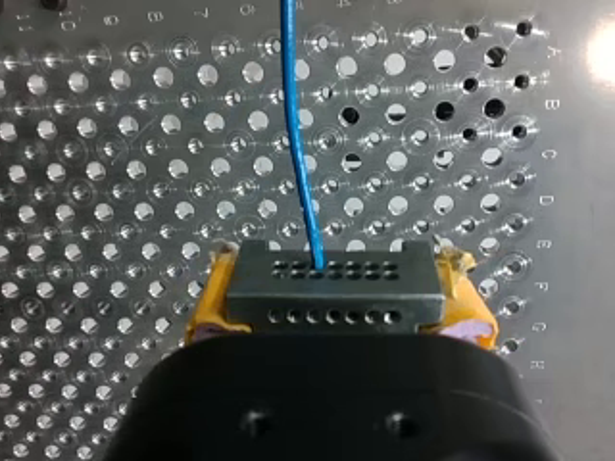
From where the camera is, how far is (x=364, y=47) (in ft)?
0.810

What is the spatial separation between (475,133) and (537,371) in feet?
0.416

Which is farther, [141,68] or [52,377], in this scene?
[52,377]

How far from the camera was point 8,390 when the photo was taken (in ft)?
1.084

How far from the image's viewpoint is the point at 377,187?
0.271 metres

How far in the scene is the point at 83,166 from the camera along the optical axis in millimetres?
282

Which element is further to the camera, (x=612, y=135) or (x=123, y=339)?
(x=123, y=339)

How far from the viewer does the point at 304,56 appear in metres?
0.250

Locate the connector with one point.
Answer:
[331, 283]

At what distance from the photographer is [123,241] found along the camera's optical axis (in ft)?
0.955

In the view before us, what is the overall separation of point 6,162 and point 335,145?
6.25 inches

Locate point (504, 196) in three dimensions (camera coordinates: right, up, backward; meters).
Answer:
(0.092, 0.016, -0.266)

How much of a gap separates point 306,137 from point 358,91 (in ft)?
0.100

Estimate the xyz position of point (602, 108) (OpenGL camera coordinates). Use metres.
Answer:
(0.127, 0.053, -0.246)

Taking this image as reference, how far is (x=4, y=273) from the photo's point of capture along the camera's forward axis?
1.007ft

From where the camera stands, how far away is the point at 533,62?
0.808ft
